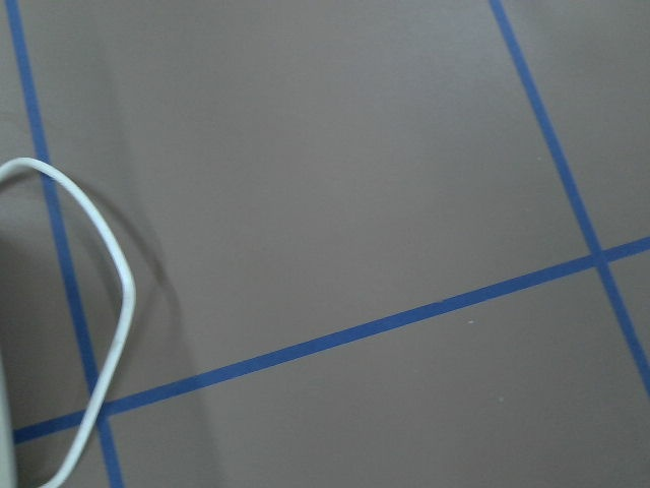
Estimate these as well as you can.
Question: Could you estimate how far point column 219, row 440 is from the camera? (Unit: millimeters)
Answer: Approximately 350 mm

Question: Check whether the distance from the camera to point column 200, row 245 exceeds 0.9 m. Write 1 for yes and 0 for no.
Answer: 0

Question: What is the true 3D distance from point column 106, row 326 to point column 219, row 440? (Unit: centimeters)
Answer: Approximately 12.2 cm

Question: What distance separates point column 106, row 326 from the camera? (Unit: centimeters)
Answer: Approximately 36.1 cm

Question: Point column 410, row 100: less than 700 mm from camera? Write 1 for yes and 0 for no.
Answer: 1

